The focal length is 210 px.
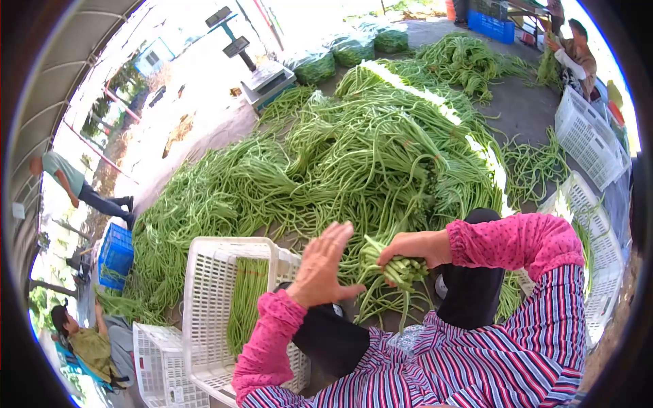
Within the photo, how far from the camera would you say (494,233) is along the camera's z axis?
226mm

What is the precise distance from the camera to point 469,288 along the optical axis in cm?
32.0

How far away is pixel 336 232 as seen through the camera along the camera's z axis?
34.4 cm

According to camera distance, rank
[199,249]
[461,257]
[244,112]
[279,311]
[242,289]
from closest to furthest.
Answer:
[461,257] < [279,311] < [199,249] < [242,289] < [244,112]

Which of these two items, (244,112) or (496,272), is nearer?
(496,272)

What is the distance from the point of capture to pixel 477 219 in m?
0.380

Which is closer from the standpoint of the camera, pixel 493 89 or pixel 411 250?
pixel 411 250

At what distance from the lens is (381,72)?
3.275 ft

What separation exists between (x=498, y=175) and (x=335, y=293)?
0.809 m

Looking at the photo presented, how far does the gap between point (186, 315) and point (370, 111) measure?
109.4 cm

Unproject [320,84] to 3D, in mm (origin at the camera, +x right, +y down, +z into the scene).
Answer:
(-56, -965, 1467)

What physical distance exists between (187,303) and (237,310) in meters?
0.253

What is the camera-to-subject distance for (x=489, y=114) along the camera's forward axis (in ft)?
2.837

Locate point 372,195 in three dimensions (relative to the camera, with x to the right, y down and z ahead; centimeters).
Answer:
(16.7, -3.7, 76.8)

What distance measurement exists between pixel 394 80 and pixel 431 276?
98.1cm

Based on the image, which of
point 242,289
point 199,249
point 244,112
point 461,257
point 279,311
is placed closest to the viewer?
point 461,257

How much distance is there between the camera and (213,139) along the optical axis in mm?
1547

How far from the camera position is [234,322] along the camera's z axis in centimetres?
76.4

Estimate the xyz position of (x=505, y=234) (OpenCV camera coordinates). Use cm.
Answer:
(25.0, 4.1, 21.3)

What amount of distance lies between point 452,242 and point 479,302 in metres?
0.216

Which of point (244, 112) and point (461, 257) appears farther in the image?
point (244, 112)

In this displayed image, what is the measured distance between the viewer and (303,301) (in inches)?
12.43

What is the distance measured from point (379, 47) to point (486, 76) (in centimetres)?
95.9
